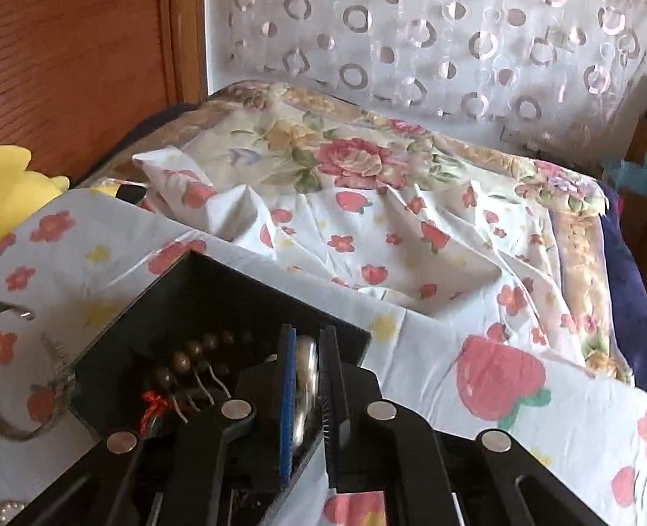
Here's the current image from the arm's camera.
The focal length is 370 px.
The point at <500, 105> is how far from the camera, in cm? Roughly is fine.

160 centimetres

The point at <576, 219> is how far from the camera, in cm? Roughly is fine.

85 centimetres

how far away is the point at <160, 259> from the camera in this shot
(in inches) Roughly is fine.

12 inches

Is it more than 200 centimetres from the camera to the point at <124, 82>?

no

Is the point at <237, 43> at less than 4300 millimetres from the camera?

yes

